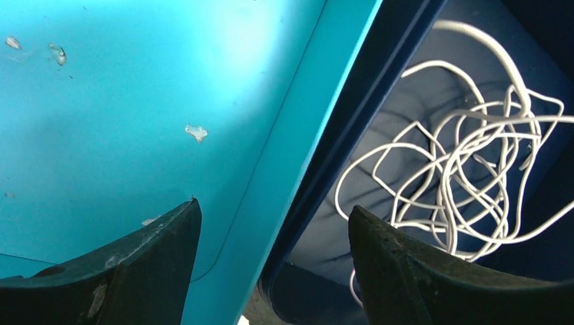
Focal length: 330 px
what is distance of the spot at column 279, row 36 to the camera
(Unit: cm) Roughly 15.2 cm.
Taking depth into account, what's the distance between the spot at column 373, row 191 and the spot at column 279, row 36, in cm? approx 9.9 cm
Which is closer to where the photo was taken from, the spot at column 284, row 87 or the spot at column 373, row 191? Pretty sure it's the spot at column 284, row 87.
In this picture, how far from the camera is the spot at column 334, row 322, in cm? Depth: 15.2 cm.
